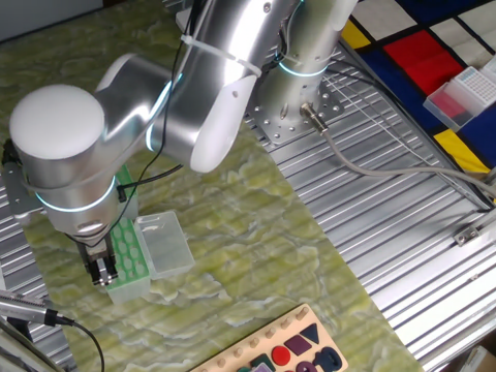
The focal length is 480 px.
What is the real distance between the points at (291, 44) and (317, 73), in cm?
10.7
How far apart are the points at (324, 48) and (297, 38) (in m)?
0.06
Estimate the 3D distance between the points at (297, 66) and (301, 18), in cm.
11.8
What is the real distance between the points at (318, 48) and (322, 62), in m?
0.06
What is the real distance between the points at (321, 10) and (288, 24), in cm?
10.6
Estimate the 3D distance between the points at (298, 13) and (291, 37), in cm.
4.9
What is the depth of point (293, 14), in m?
1.01
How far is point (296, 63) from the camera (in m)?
1.05
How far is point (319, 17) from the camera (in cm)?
93.5
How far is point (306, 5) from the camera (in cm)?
93.4
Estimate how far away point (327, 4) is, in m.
0.90
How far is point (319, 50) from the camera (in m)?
1.01
